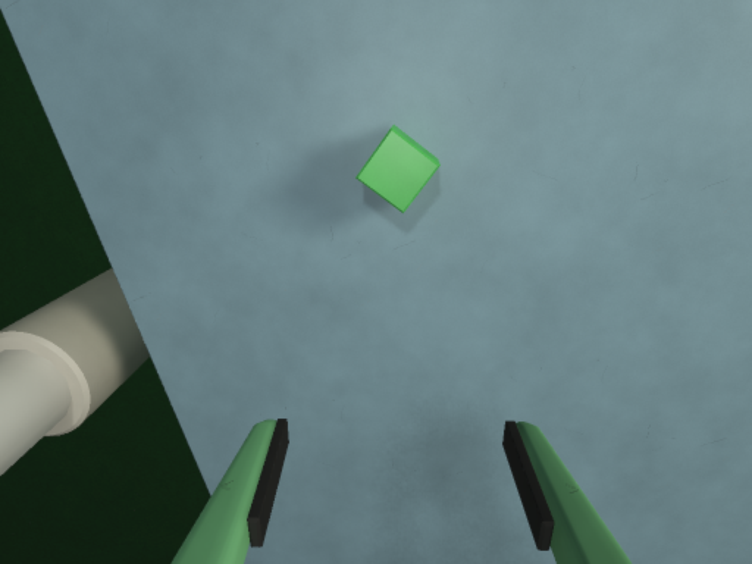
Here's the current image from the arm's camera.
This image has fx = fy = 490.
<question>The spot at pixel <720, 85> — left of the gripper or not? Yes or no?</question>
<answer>no</answer>
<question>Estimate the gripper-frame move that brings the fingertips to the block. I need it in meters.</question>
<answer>0.007 to the right; 0.019 up; 0.193 forward</answer>
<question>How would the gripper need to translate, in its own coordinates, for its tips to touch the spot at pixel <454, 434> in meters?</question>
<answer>0.053 to the right; 0.182 down; 0.218 forward</answer>
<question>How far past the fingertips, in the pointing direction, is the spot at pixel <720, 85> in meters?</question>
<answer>0.217</answer>
